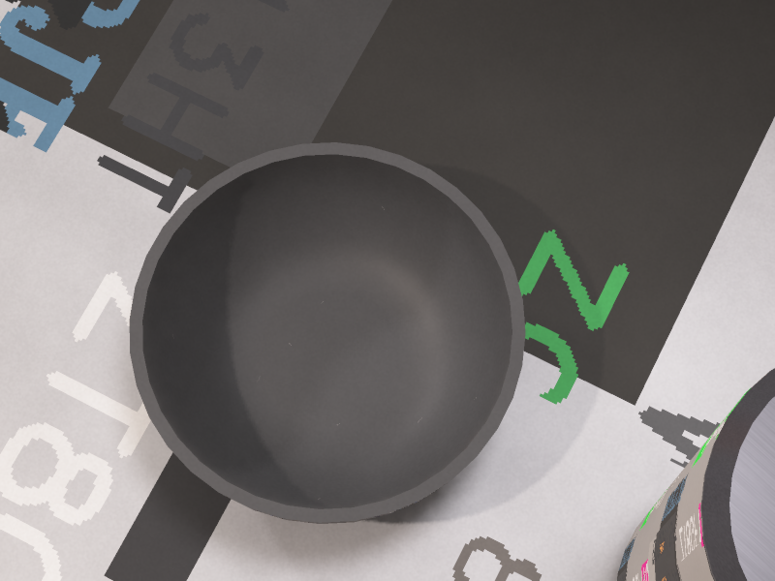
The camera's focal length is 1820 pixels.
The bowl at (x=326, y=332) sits 0.442 metres from the camera.
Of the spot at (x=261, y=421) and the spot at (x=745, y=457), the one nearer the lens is the spot at (x=745, y=457).
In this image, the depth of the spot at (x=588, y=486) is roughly 0.436 metres.
